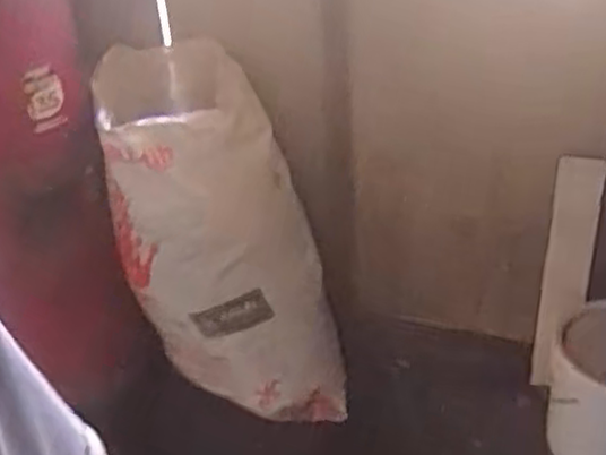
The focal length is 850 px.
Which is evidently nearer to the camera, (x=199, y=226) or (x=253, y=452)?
(x=199, y=226)

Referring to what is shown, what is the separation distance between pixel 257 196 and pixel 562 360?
26.44 inches

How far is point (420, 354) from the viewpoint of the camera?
2.138m

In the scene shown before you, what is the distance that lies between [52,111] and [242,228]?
435mm

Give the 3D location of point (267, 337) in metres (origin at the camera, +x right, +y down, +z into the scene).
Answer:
(-0.074, 0.228, 1.753)

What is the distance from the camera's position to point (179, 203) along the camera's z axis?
1684mm

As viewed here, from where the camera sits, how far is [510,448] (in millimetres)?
2035

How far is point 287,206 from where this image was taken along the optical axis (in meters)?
1.755

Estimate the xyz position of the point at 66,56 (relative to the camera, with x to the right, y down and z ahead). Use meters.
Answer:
(-0.452, -0.327, 1.613)

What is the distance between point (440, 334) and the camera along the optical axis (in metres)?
2.106

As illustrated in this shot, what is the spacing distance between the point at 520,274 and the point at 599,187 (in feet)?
0.929

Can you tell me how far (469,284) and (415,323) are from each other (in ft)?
0.555

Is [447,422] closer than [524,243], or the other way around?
[524,243]

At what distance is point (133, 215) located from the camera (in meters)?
1.657

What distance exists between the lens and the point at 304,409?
183.4cm

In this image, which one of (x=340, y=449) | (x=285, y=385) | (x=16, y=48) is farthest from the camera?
(x=340, y=449)

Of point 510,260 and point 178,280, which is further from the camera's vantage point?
point 510,260

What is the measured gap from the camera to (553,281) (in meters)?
1.824

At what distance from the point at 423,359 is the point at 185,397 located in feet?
1.953

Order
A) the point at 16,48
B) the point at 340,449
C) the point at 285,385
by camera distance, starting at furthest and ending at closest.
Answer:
1. the point at 340,449
2. the point at 285,385
3. the point at 16,48

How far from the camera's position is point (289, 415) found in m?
1.854

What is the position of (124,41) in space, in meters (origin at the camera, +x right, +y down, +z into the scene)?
(-0.343, -0.358, 1.627)

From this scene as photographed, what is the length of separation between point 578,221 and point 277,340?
66.9 cm
